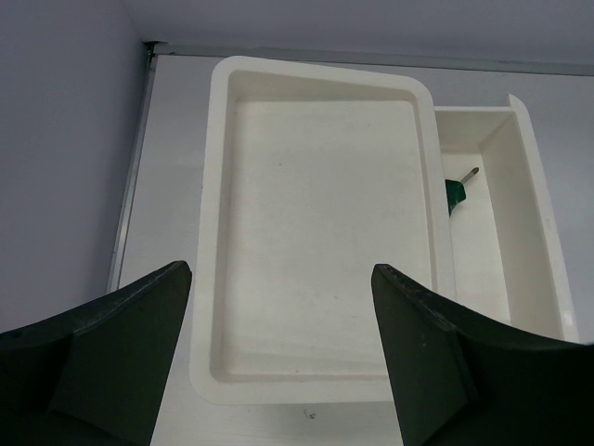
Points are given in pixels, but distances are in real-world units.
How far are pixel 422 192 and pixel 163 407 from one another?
1.409ft

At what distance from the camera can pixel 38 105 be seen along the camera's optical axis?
39.8cm

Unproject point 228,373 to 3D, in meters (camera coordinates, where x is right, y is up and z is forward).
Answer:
(-0.045, -0.101, 0.254)

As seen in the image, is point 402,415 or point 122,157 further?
point 122,157

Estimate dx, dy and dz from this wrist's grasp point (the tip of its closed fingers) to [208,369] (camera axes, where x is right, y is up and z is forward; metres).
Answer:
(-0.051, -0.076, 0.089)

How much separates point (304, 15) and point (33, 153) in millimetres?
433

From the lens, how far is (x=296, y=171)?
31.6 cm

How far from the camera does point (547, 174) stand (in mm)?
578

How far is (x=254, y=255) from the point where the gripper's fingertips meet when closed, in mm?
148

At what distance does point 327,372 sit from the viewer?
26.4 centimetres

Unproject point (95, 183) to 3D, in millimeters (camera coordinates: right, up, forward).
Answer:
(-286, 65, 519)

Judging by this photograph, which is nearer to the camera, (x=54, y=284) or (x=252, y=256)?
(x=252, y=256)

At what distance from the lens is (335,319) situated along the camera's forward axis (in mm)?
280

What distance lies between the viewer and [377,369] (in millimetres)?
265

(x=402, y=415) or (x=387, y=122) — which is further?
(x=387, y=122)

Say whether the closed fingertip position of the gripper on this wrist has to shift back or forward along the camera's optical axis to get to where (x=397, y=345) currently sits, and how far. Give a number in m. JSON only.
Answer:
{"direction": "back", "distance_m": 0.035}

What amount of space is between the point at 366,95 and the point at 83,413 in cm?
32.2

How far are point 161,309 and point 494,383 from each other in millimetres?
97

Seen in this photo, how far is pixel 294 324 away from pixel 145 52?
592 mm

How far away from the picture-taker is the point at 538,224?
0.321 meters

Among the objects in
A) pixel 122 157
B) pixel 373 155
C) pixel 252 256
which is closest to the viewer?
pixel 252 256

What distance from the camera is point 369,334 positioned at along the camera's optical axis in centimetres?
27.7

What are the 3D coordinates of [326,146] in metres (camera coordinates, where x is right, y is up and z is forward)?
(0.029, 0.073, 0.322)

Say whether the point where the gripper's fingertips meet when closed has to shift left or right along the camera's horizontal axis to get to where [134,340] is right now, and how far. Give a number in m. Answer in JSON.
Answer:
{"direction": "left", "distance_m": 0.039}

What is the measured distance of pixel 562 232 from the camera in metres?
0.552

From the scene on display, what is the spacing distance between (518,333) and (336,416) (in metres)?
0.466

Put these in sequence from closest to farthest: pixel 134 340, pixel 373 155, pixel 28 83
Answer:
pixel 134 340, pixel 373 155, pixel 28 83
